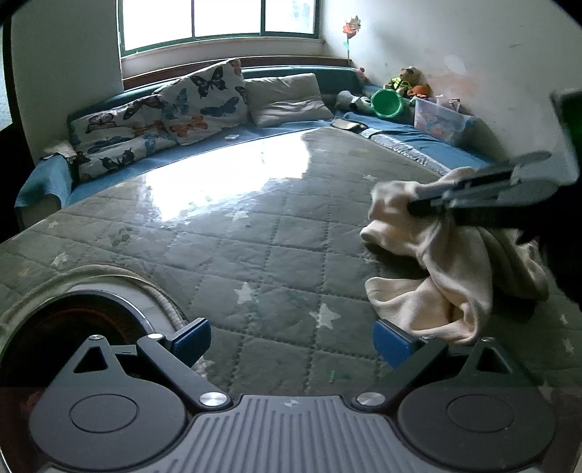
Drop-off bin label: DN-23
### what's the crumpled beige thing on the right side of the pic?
a piece of beige cloth

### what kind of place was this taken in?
It looks like a bedroom, with a bed near a window.

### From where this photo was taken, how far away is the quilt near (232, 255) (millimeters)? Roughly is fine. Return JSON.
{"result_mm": 260}

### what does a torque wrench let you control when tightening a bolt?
the torque applied to it

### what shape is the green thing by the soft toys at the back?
It's round, like a disc or ring.

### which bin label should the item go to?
DN-23

